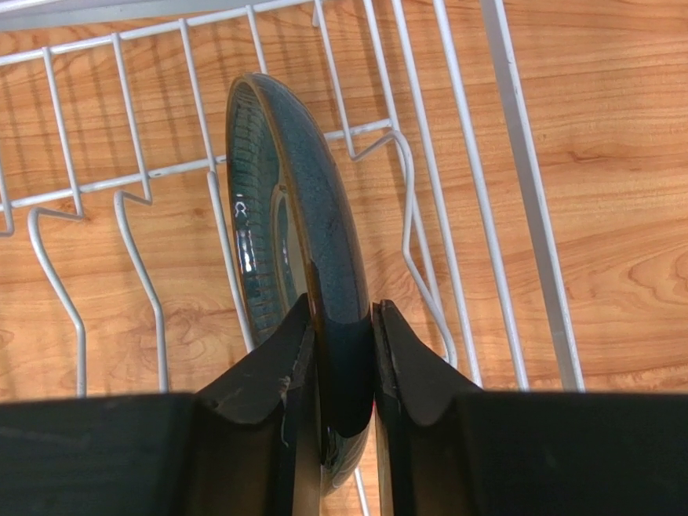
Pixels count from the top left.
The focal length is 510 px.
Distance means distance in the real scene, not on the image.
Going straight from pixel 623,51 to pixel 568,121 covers 1.8 in.
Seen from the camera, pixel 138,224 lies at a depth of 9.5 in.
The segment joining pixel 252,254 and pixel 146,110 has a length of 3.4 in.
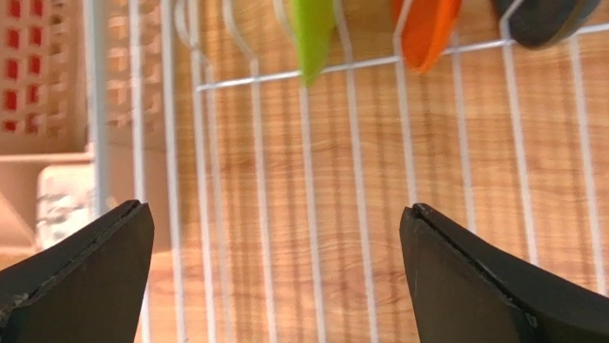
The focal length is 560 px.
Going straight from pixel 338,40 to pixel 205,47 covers 3.8 in.
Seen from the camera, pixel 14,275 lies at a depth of 3.7 in.
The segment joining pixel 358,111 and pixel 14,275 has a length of 11.1 in.
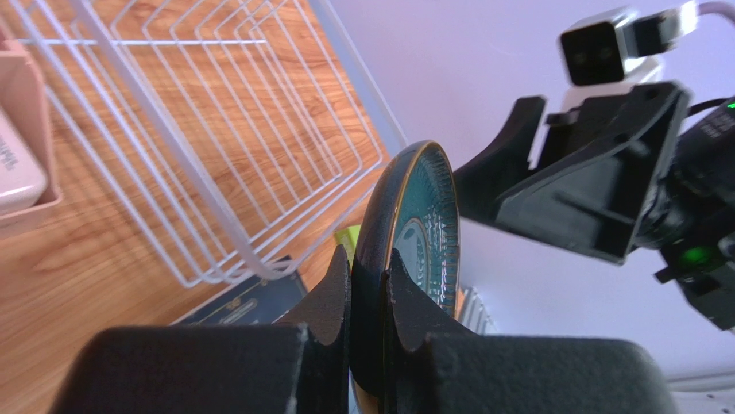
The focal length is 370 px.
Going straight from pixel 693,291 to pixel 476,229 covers 18.5 in.
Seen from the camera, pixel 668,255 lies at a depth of 10.7 in.
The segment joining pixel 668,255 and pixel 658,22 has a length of 6.3 in.
